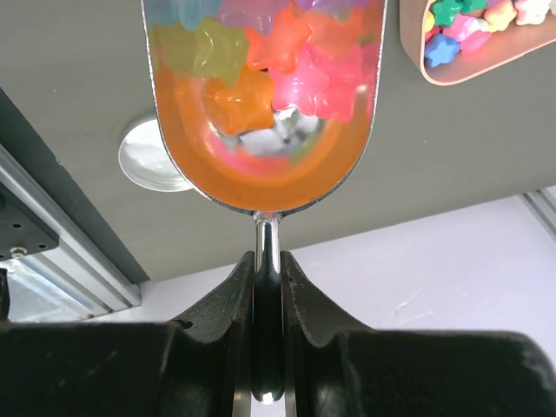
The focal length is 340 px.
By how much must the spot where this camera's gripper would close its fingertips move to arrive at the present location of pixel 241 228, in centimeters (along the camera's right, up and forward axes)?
(-4.3, -0.2, 28.6)

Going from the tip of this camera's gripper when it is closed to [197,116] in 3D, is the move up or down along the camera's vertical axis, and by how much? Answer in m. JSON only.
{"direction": "up", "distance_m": 0.048}

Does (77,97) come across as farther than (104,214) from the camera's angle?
No

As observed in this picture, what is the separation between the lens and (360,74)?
9.6cm

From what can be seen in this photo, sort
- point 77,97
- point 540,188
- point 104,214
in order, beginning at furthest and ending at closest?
point 540,188, point 104,214, point 77,97

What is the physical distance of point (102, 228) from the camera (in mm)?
372

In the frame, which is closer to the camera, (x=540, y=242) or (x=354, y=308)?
(x=354, y=308)

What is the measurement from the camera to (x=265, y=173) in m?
0.11

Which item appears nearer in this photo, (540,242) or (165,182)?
(165,182)

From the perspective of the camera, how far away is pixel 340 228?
0.51 m

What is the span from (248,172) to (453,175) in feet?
1.45

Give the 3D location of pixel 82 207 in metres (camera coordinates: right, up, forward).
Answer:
(-0.197, 0.004, 0.340)

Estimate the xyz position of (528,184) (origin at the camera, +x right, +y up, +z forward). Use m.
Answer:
(0.414, 0.044, 0.555)

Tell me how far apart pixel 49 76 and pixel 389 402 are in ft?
0.89

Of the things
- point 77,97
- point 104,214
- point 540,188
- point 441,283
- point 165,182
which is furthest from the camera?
point 540,188

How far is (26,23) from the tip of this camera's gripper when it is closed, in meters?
0.20

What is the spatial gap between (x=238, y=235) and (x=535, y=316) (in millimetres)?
470

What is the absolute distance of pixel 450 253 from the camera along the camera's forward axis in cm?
57.4

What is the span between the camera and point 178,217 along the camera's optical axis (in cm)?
38.2

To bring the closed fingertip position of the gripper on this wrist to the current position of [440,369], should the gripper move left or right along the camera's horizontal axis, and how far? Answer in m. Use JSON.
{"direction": "right", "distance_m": 0.019}

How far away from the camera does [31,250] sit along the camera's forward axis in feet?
1.15

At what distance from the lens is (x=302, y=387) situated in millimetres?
59

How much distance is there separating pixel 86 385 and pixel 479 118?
0.44 metres

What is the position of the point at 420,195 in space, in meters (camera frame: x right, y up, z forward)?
(0.206, 0.022, 0.488)

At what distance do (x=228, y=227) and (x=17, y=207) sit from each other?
212 millimetres

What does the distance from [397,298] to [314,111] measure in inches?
19.46

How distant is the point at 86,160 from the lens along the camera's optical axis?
283 mm
